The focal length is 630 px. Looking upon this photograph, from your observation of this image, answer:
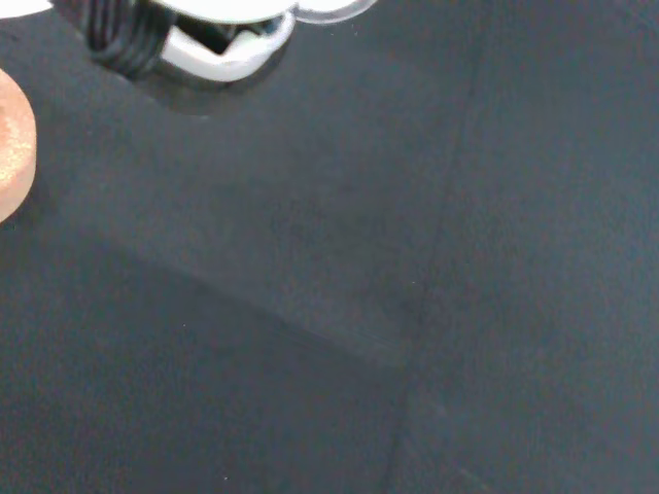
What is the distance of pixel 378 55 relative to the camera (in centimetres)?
41.8

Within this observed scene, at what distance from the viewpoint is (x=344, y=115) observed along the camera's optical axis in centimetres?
38.6

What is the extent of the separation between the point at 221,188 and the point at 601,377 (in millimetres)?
258

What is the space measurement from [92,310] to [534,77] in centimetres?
36.2

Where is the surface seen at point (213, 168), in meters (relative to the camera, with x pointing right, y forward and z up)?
(-0.063, 0.333, 0.042)

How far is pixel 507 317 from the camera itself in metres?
0.379

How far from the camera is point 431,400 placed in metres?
0.335

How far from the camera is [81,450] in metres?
0.258

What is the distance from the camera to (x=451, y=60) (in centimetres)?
44.6

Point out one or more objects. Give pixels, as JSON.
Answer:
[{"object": "cork ring", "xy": [12, 144]}]

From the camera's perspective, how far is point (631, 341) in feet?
1.363

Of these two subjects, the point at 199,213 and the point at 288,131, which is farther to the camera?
the point at 288,131

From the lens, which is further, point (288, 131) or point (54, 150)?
point (288, 131)

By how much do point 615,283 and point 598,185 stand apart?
77mm

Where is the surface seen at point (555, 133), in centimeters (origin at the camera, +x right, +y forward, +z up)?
(16.3, 46.4, 8.4)

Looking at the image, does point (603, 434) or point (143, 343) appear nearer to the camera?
point (143, 343)

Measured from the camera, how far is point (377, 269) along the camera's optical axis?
352 millimetres

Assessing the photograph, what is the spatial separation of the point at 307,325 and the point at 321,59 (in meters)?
0.175
